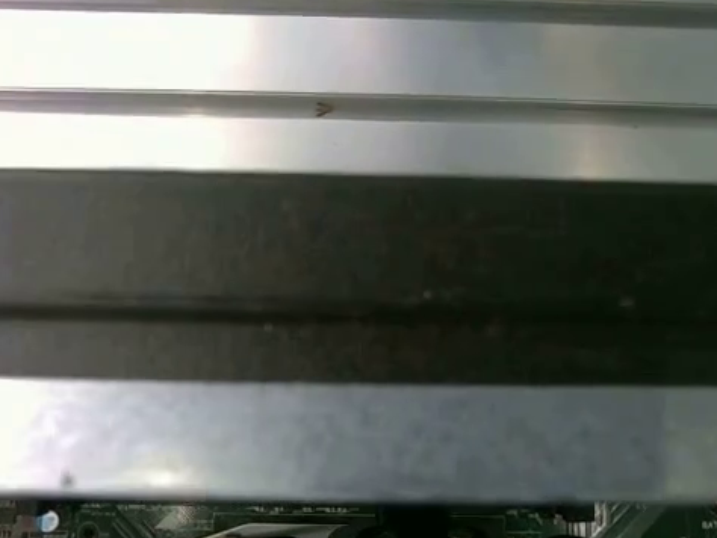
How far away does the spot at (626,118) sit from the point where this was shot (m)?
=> 0.222 m
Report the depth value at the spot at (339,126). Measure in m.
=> 0.222 m
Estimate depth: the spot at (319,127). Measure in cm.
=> 22.2 cm
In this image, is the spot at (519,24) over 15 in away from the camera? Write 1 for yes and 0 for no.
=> 0
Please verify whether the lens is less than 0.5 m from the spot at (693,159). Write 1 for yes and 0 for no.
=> 1
